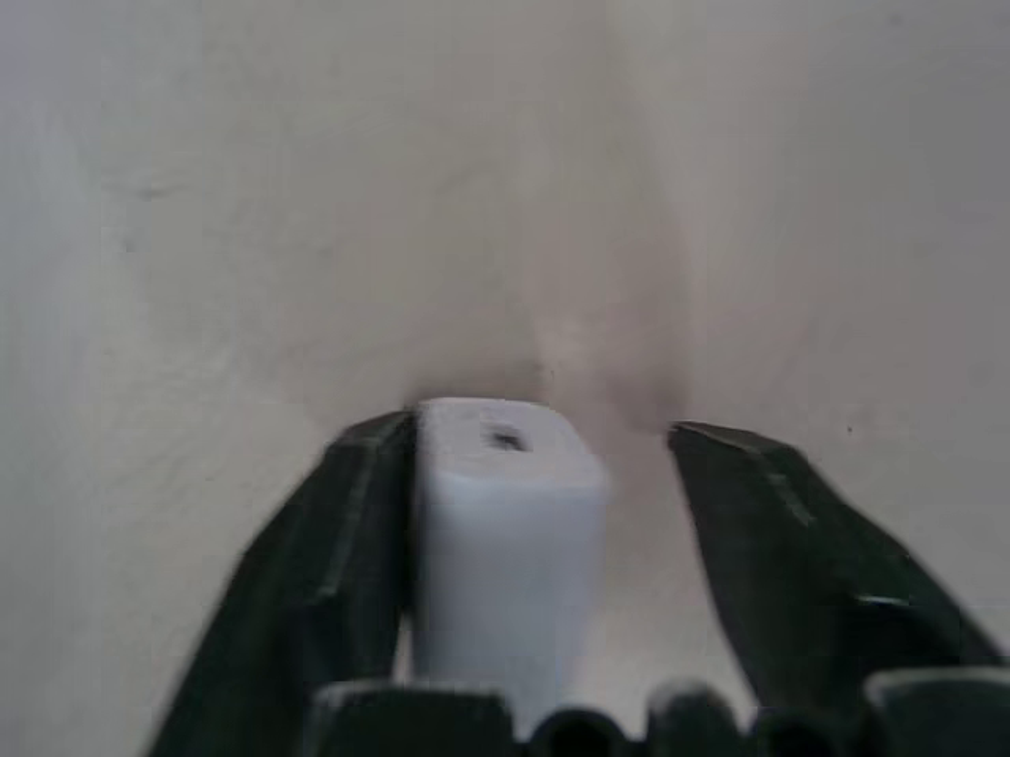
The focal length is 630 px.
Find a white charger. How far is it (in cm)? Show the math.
Location: (513, 489)
Opposite edges: (416, 564), (598, 569)
Span in the image = √((598 - 416)² + (569 - 564)²) = 182 px
True span ≈ 2.5 cm
Distance from the camera = focal length · true span / span in the image = 630 · 2.5 / 182 = 8.7 cm
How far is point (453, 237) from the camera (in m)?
0.101
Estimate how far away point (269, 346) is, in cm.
10.1
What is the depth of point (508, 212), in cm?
10.1
